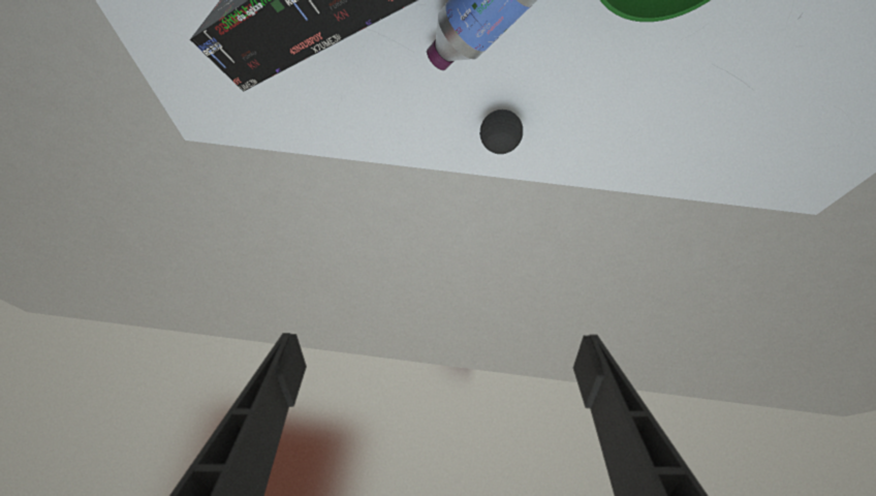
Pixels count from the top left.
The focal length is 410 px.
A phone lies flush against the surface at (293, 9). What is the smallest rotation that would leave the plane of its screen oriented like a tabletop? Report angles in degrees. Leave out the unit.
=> 0
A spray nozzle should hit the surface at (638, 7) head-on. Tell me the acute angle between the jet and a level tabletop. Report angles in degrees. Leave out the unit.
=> 14
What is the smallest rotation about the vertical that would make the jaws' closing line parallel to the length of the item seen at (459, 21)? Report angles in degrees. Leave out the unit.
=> 51
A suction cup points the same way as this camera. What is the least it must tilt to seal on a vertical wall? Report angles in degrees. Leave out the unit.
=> 32
